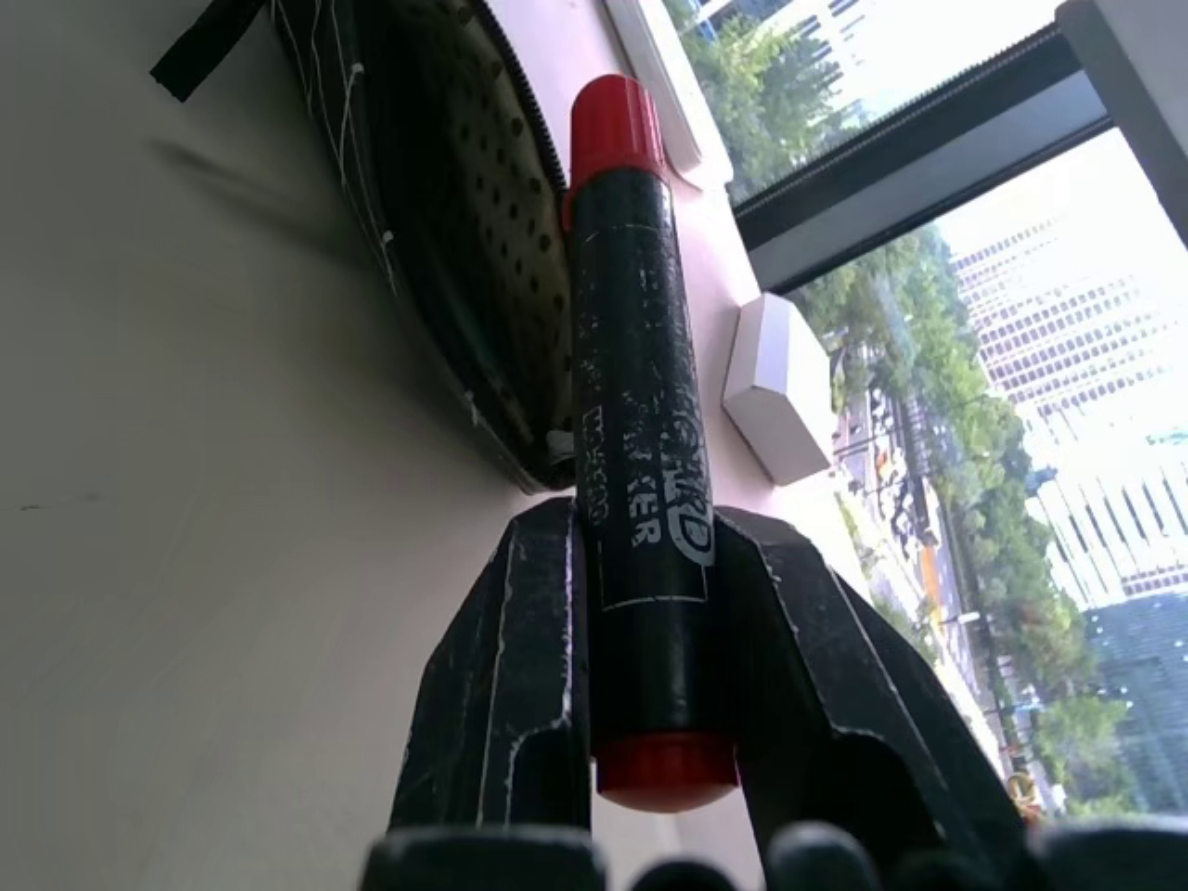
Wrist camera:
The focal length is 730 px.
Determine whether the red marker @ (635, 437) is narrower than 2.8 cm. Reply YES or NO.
YES
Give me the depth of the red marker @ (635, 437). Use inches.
3.6 in
